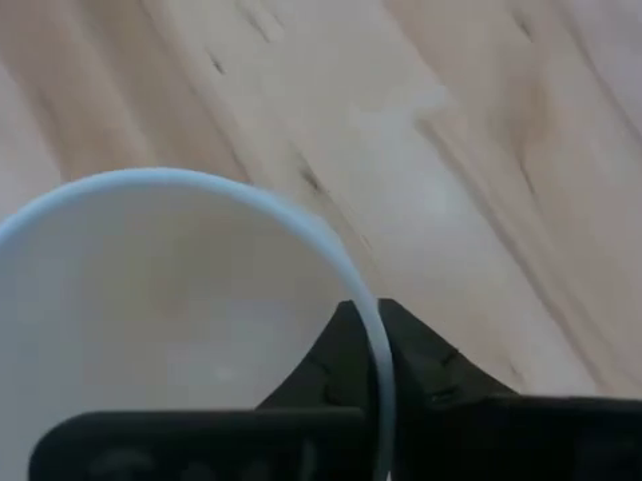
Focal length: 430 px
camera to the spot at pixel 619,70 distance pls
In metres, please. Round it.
0.19m

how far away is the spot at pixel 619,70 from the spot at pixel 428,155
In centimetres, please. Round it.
9cm

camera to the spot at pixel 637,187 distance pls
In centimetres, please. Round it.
18cm

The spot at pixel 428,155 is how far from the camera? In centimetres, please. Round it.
19cm

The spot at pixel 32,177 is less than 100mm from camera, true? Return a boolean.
False

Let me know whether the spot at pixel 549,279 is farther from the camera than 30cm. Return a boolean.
False

